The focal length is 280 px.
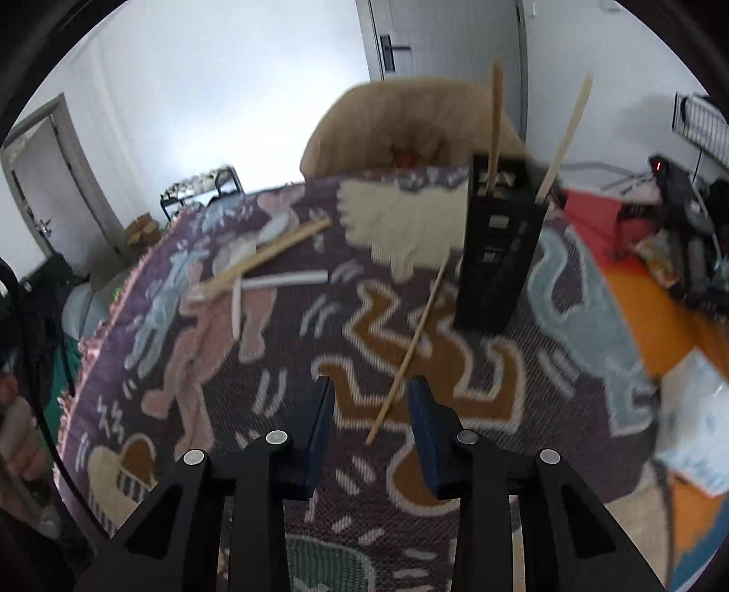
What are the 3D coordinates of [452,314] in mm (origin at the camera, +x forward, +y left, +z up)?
(235, -72, -1)

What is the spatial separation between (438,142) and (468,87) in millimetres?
161

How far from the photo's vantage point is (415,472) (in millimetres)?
159

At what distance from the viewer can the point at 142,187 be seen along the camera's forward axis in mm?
1658

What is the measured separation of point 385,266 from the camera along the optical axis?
0.939ft

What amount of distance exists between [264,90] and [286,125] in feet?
0.950

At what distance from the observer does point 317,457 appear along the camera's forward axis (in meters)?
0.075

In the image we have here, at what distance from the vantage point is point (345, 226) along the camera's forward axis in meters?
0.346

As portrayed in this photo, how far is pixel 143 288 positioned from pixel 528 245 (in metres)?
0.508

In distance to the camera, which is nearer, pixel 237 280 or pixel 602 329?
pixel 602 329

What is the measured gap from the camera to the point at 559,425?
0.156 metres

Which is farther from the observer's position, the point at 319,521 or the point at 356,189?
the point at 356,189

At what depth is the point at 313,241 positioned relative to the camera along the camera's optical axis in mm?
336

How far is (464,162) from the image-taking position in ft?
1.659

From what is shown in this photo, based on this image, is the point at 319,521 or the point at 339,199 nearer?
the point at 319,521

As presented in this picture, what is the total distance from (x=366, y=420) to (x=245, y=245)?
277mm

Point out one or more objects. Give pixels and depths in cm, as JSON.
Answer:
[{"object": "loose chopstick", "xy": [407, 355], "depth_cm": 21.6}, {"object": "black utensil holder", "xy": [496, 254], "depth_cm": 15.9}]

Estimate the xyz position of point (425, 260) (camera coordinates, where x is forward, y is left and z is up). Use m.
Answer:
(0.283, -0.058, 0.055)
